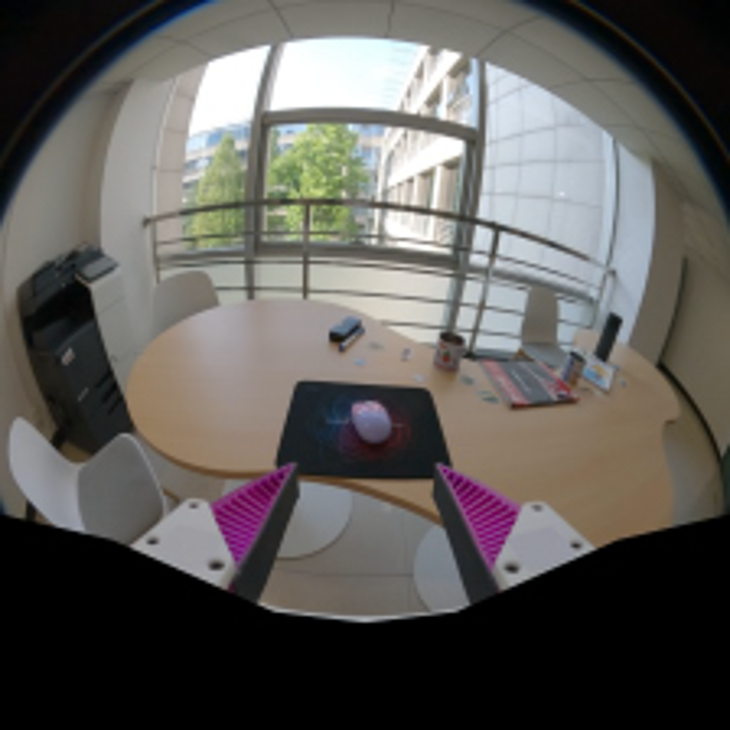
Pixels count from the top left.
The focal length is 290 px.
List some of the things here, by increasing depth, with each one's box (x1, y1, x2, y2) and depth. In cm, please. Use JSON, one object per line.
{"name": "white computer mouse", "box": [352, 401, 391, 443], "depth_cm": 49.1}
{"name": "black mouse pad", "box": [277, 381, 450, 479], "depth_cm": 49.7}
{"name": "mug", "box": [433, 332, 466, 372], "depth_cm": 68.1}
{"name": "red magazine", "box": [479, 358, 580, 407], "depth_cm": 69.6}
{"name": "black phone", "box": [329, 316, 362, 342], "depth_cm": 81.2}
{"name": "white chair", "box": [222, 479, 352, 561], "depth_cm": 108.8}
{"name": "white chair", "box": [153, 270, 218, 336], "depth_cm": 116.9}
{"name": "white chair", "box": [521, 287, 567, 368], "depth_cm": 160.4}

